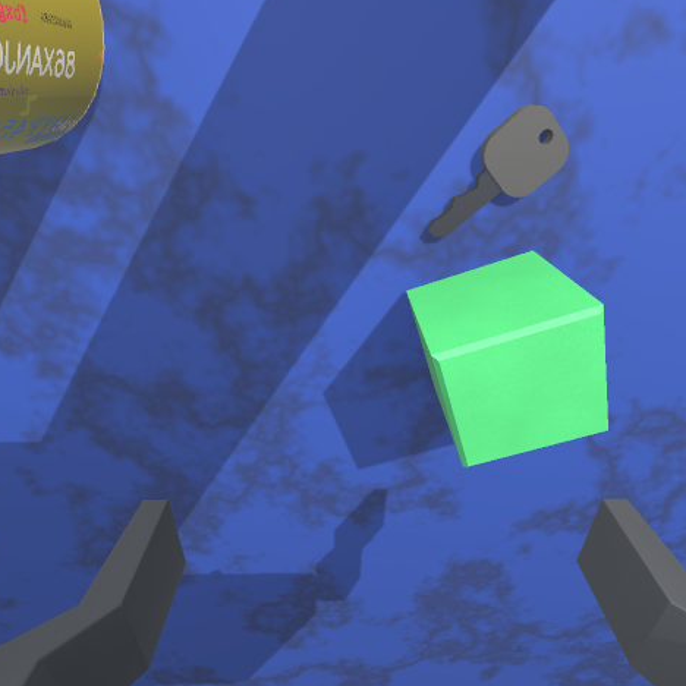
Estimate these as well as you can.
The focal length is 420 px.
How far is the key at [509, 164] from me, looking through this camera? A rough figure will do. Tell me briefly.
The key at [509, 164] has a depth from the camera of 117 millimeters.

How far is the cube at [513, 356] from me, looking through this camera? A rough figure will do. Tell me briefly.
The cube at [513, 356] has a depth from the camera of 105 millimeters.

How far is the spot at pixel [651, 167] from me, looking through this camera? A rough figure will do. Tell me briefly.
The spot at pixel [651, 167] has a depth from the camera of 122 millimeters.

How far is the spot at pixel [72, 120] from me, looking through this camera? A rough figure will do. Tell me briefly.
The spot at pixel [72, 120] has a depth from the camera of 106 millimeters.

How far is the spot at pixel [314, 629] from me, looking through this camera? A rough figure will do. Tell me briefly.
The spot at pixel [314, 629] has a depth from the camera of 255 millimeters.

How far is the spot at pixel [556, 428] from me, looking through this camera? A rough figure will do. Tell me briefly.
The spot at pixel [556, 428] has a depth from the camera of 118 millimeters.

